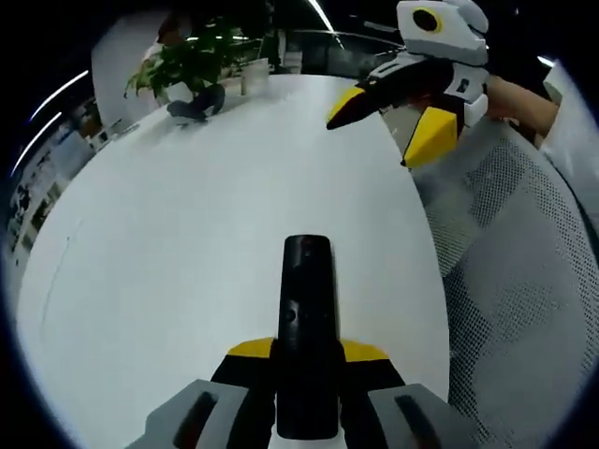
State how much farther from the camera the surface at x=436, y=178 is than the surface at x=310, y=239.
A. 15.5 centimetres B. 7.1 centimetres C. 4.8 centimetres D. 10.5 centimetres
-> B
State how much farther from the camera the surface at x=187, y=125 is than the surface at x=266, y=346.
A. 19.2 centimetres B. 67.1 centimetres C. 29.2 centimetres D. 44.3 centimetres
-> C
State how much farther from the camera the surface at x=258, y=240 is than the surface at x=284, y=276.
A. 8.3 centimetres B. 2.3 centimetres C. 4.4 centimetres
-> C
